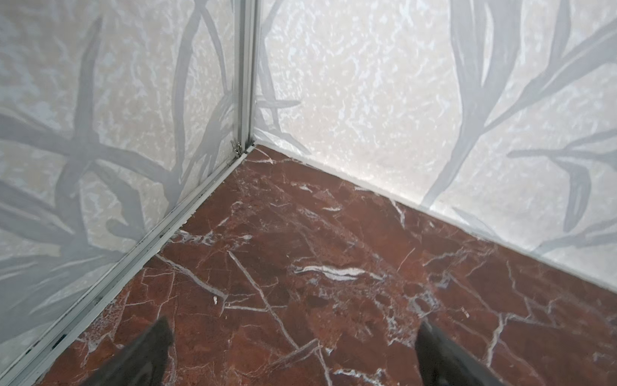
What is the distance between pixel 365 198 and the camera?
1.524 ft

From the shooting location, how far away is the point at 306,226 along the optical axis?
0.392 metres

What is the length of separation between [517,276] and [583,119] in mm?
224

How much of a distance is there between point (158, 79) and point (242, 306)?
0.914 ft

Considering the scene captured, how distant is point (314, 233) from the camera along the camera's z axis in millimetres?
387

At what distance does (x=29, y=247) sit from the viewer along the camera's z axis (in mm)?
223

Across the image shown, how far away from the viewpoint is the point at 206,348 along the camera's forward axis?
253 mm

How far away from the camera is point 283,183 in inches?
17.60

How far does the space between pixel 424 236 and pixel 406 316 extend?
5.68 inches

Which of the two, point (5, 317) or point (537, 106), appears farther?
point (537, 106)

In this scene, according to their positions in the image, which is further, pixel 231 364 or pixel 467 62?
pixel 467 62

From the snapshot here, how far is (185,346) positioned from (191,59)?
33.5cm

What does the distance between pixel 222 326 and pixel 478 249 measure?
41.3 cm

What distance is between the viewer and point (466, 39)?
13.91 inches

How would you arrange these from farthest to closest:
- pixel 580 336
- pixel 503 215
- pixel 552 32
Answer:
pixel 503 215 → pixel 580 336 → pixel 552 32

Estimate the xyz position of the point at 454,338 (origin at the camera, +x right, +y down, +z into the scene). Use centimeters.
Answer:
(17.7, 16.7, 32.4)

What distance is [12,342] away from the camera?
0.750 feet

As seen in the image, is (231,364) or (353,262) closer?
(231,364)

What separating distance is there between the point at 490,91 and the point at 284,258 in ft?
1.196

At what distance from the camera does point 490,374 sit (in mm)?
71

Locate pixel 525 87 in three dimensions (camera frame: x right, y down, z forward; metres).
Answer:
(0.292, -0.134, 0.364)

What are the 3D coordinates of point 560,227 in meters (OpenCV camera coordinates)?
(0.419, 0.054, 0.455)

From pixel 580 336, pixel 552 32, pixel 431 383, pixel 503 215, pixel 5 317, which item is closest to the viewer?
pixel 431 383
